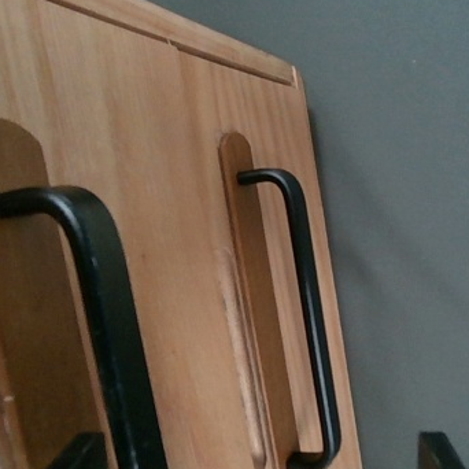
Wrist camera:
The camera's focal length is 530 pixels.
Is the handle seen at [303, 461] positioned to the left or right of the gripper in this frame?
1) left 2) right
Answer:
2
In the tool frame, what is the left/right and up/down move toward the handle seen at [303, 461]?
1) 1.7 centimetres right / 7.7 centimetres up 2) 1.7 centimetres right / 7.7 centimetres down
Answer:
2
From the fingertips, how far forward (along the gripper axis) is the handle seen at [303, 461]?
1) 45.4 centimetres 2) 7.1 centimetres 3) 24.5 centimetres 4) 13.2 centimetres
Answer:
4
